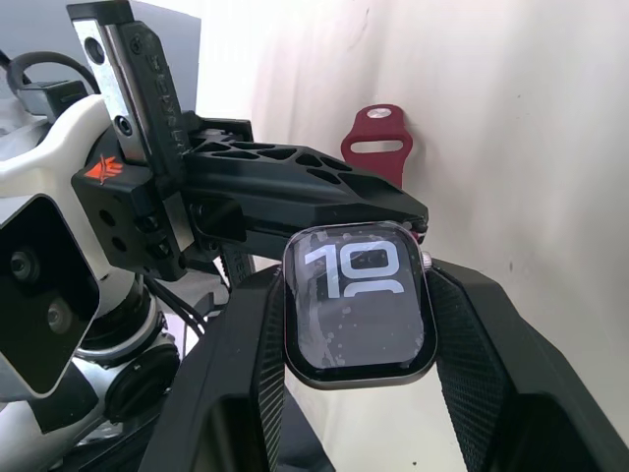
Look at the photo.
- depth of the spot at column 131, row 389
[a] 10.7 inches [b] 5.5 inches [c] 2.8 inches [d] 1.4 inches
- a
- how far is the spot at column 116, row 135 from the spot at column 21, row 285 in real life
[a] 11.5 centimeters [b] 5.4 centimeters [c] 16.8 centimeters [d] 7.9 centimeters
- b
